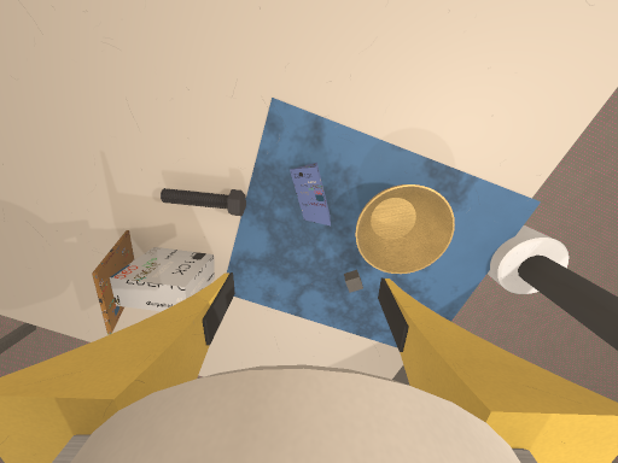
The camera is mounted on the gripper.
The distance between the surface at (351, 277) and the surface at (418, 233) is 11.1 centimetres.
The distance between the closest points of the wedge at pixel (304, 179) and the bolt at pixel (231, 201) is 6.7 centimetres.
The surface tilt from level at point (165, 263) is 90 degrees.
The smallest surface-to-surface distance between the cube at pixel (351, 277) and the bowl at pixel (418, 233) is 4.2 centimetres.
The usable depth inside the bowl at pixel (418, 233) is 4.8 centimetres.
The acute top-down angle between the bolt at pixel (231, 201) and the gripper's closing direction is 3 degrees.
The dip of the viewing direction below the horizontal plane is 68 degrees.
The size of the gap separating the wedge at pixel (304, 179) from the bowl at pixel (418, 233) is 3.0 centimetres.
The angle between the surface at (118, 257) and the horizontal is 68 degrees.
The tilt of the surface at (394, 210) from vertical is 90 degrees.
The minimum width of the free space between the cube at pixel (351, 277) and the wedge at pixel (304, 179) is 9.8 centimetres.
